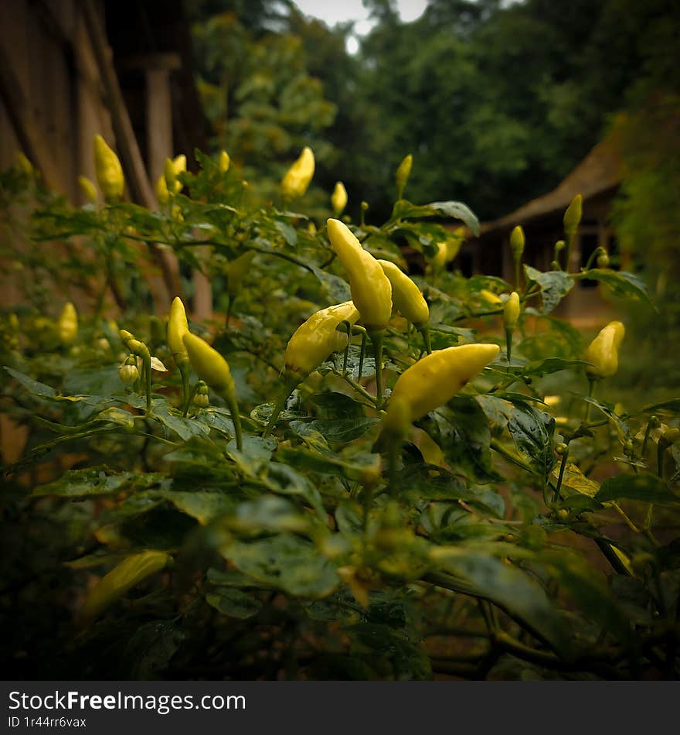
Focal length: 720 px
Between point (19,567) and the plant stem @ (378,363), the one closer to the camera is the plant stem @ (378,363).
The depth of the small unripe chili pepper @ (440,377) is 199 mm.
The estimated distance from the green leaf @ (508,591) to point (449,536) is 21 mm.
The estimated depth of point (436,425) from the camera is 205 mm.
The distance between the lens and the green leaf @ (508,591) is 184 mm.
